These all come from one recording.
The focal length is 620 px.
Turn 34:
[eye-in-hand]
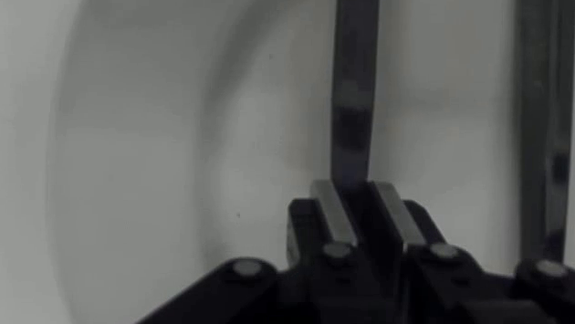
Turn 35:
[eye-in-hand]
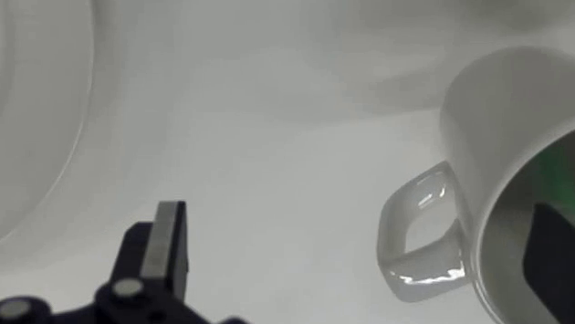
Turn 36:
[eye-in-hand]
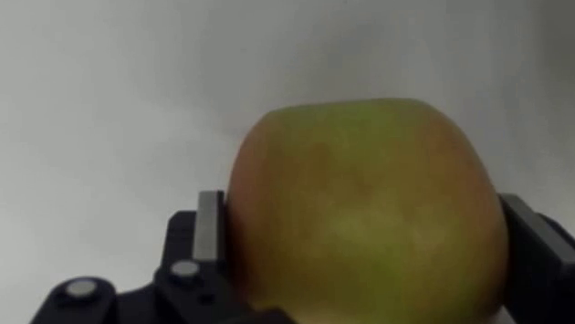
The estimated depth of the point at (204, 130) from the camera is 17.8 centimetres.
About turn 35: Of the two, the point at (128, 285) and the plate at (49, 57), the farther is the plate at (49, 57).
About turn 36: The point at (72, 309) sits 10.8 centimetres from the camera.
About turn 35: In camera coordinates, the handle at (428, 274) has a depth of 22.5 centimetres.
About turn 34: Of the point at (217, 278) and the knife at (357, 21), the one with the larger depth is the knife at (357, 21).
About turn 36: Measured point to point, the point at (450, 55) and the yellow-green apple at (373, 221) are 6.5 centimetres apart.
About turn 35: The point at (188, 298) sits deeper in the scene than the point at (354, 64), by 5.1 centimetres.
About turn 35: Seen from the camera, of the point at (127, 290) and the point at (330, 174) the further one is the point at (330, 174).
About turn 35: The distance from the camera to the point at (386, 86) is 28.7 centimetres.
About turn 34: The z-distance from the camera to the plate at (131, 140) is 19.3 centimetres.
